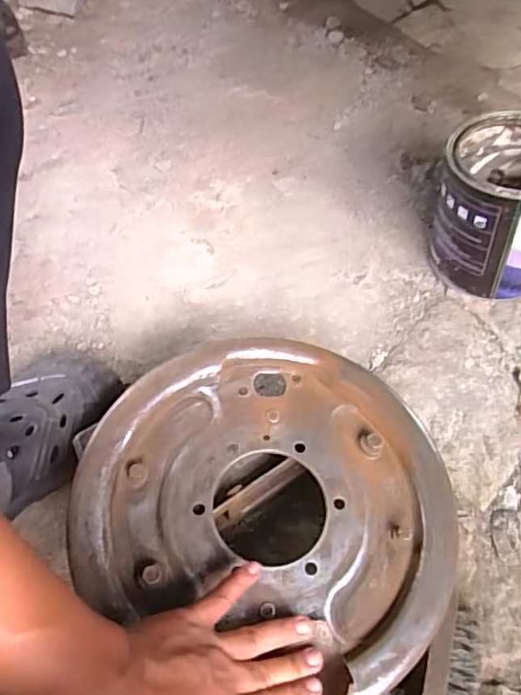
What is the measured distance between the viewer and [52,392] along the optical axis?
54.9 cm

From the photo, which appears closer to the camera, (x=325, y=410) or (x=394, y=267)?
(x=325, y=410)

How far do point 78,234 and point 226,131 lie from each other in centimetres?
26.5

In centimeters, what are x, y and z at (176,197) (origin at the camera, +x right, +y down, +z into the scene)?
(-11.1, -19.9, 77.5)

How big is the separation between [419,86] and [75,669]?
0.886 metres

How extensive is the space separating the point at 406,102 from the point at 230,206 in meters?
0.320

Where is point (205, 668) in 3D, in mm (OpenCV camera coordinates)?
(-33, 192, 334)

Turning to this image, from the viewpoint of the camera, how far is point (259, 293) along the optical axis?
70.1 cm

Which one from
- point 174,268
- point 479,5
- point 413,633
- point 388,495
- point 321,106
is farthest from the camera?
point 479,5

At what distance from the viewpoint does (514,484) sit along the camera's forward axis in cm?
56.2

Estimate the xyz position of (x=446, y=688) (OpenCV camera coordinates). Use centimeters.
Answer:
(15.0, 27.5, 44.2)

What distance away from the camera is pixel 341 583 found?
427 mm

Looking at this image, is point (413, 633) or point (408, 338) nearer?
point (413, 633)

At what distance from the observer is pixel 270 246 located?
738 mm

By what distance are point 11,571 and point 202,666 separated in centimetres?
13.5

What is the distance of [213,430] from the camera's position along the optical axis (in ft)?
1.582

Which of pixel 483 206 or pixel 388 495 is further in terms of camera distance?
pixel 483 206

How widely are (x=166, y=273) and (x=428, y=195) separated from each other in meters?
0.354

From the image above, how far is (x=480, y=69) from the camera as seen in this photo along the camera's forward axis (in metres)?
0.892

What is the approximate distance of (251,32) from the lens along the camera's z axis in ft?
3.081

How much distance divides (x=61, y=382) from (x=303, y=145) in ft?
1.544

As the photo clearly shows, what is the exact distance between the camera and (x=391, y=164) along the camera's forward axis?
78.1cm

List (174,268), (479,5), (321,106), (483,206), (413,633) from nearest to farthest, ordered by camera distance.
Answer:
(413,633) < (483,206) < (174,268) < (321,106) < (479,5)
